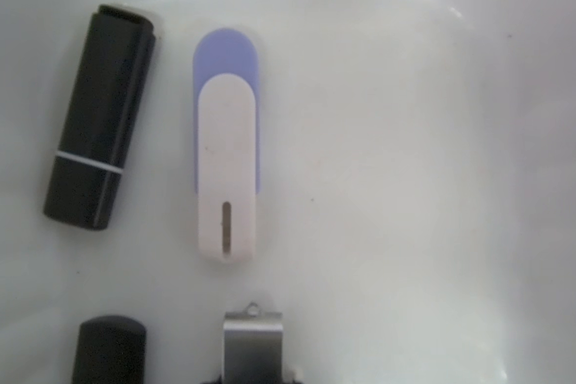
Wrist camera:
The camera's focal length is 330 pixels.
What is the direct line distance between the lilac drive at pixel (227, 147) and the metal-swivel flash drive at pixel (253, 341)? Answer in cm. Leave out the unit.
5.0
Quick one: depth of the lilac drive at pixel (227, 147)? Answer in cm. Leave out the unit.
9.1
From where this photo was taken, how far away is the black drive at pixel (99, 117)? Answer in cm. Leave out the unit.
8.9
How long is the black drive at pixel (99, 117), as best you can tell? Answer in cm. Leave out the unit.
5.7
